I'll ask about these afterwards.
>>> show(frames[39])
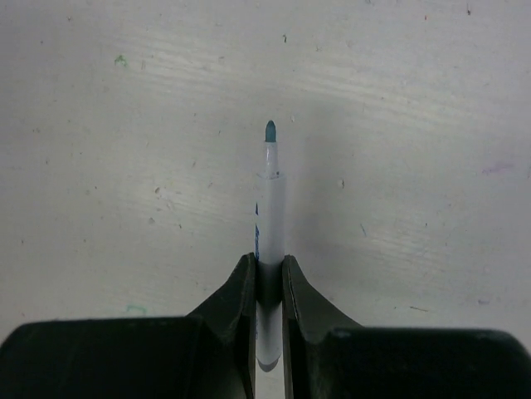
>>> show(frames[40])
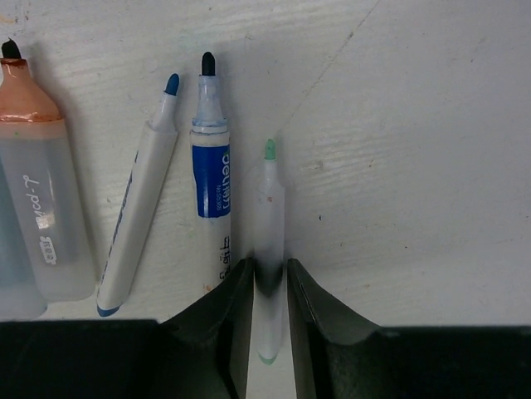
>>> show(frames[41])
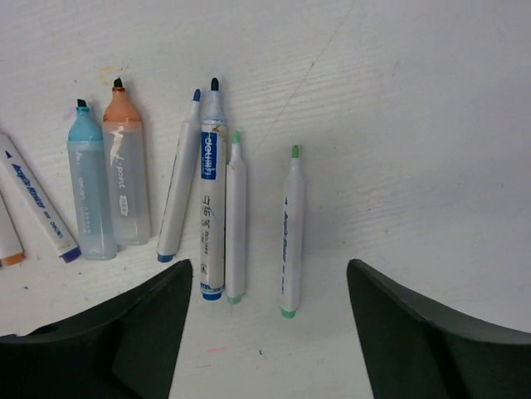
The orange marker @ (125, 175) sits 20.1 centimetres from the camera.
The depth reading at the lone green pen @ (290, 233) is 21.1 centimetres.
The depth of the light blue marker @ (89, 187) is 20.2 centimetres.
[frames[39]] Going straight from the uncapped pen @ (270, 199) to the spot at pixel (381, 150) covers 6.6 centimetres.
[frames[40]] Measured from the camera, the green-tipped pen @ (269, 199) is 13.3 centimetres away.
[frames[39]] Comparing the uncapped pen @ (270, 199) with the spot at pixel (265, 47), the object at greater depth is the spot at pixel (265, 47).
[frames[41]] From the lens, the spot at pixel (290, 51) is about 18.8 centimetres away.
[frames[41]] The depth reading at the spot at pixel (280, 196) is 20.8 centimetres.
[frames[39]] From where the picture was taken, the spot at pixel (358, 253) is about 17.5 centimetres away.
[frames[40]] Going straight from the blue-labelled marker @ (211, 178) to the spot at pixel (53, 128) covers 5.9 centimetres.
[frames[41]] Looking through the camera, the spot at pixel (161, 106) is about 20.1 centimetres away.
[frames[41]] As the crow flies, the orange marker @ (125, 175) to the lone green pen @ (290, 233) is 11.0 centimetres.
